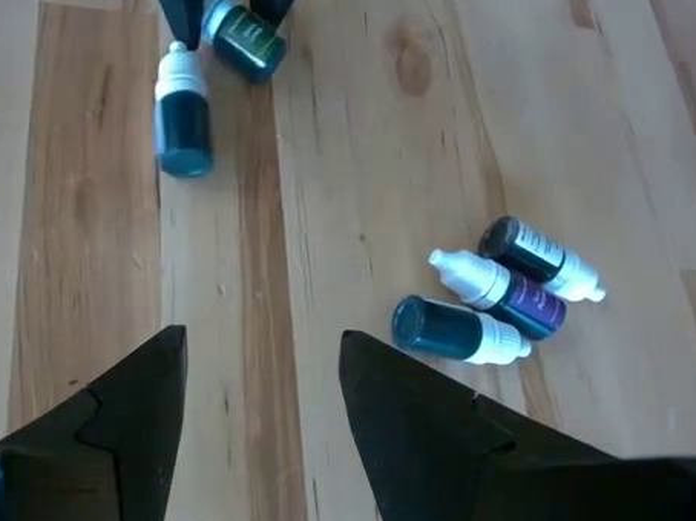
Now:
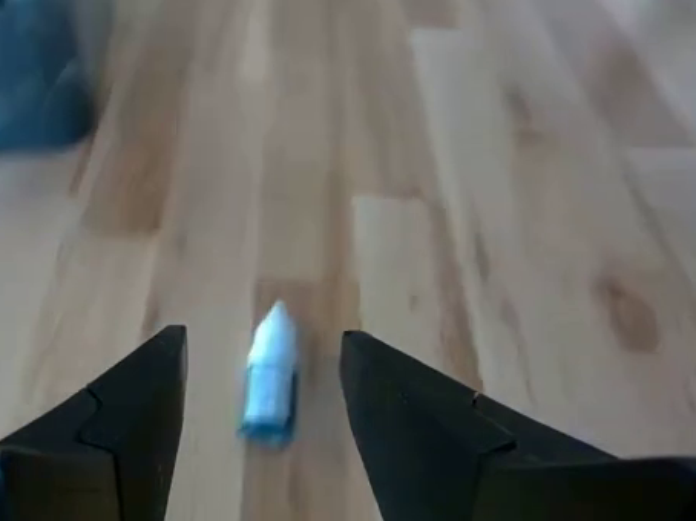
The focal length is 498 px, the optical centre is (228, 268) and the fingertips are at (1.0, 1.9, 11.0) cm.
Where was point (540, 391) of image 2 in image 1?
[328, 148]
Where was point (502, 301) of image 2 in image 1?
[302, 45]
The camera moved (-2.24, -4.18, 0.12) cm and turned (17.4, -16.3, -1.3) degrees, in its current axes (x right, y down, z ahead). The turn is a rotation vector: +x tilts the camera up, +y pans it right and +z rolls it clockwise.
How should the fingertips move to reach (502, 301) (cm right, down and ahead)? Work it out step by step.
In image 1: (302, 45)
Lens distortion: small
Corrected for the turn = (302, 45) rotated by (-17.4, 16.3, 1.3) degrees = (449, 202)
Shift in y = 202 − 301 = -99 px
Pixels from centre = 202 − 268 = -66 px
Depth = (focal length × move down − pixels from centre × move ahead) / shift = (498 × (-4.18) − (-66) × 0.12) / (-99) = (-2081.64 − (-7.92)) / (-99) = -2073.72 / (-99) = 20.9 cm
Right of the camera = (x − centre x) × depth / focal length = (502 − 228) × 20.9 / 498 = 11.5 cm
Down from the camera = (y − centre y) × depth / focal length = (301 − 268) × 20.9 / 498 = 1.4 cm
Offset = (right, down, depth) − fingertips = (11.5, 1.4, 20.9) − (1.0, 1.9, 11.0) = (10.5, -0.5, 9.9) cm
Between the fingers? no
